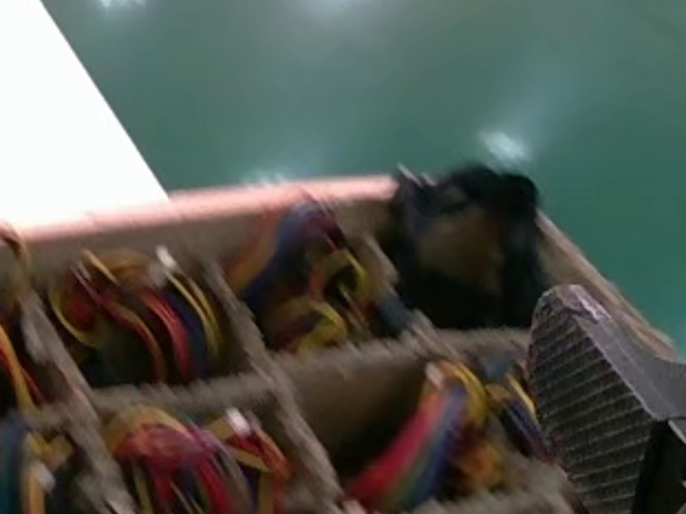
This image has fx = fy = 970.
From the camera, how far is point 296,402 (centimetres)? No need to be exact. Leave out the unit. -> 45
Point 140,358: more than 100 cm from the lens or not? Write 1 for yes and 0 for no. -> 0
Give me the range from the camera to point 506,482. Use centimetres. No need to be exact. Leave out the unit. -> 44
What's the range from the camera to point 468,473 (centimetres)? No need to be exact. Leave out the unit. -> 44
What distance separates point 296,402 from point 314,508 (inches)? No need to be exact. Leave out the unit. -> 2
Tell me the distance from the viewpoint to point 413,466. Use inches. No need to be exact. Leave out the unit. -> 16
